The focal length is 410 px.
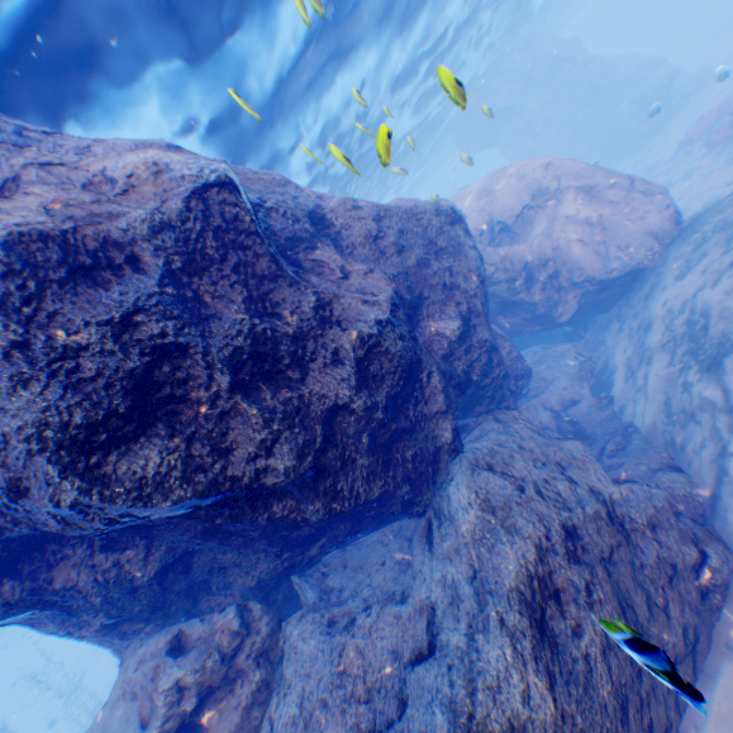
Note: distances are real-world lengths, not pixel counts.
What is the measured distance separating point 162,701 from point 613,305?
12956 mm

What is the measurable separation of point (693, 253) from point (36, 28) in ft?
41.2

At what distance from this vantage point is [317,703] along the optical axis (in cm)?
460

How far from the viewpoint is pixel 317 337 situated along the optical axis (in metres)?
4.85

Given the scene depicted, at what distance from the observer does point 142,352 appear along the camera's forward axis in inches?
142

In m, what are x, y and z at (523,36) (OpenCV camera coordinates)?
(12.56, -26.44, 32.39)

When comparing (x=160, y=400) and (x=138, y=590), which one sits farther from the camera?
(x=138, y=590)

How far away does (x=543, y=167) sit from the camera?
12.8 metres

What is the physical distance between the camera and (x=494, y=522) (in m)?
4.95

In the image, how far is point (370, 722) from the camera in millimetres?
4108

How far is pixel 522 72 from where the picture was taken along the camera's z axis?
32.7 meters

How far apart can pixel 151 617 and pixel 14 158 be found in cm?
620

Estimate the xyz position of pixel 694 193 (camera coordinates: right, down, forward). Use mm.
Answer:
(12664, -6702, 15543)

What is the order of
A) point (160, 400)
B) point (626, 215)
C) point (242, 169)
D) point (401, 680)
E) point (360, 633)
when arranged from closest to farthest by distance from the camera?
point (160, 400)
point (401, 680)
point (360, 633)
point (242, 169)
point (626, 215)

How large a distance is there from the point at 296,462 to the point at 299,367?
106 centimetres

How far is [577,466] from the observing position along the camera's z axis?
20.3 ft

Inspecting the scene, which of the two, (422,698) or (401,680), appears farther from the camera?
(401,680)

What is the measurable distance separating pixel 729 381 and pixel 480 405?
13.0 feet

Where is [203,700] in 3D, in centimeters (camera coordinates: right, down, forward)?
(-207, 423, 513)

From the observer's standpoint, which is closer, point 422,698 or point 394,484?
point 422,698

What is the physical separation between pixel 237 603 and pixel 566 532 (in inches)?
175

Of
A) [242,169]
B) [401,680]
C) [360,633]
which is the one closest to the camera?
[401,680]

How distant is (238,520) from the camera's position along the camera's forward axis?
4.37m
